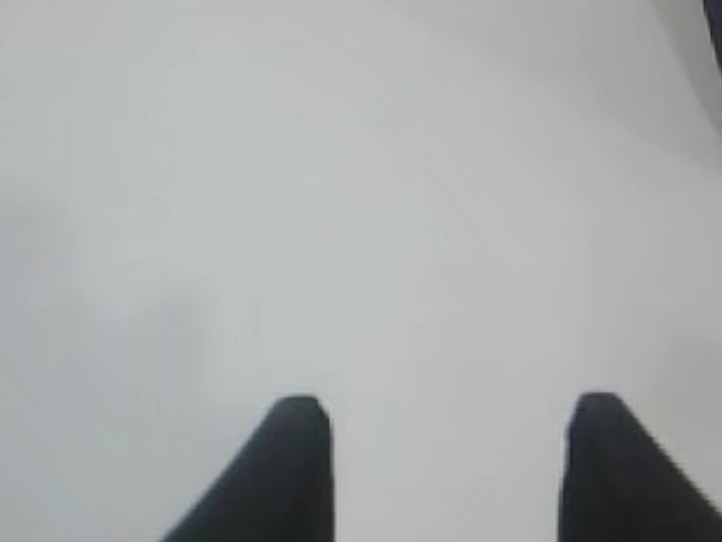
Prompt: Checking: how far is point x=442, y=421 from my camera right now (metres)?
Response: Approximately 0.376 metres

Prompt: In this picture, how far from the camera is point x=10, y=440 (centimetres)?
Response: Approximately 37.6 centimetres

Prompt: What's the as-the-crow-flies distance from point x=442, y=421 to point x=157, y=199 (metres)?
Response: Approximately 0.135 metres

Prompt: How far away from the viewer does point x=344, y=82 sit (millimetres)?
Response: Approximately 454 millimetres

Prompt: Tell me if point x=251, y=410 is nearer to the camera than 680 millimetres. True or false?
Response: True

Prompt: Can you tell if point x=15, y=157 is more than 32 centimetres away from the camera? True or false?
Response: True

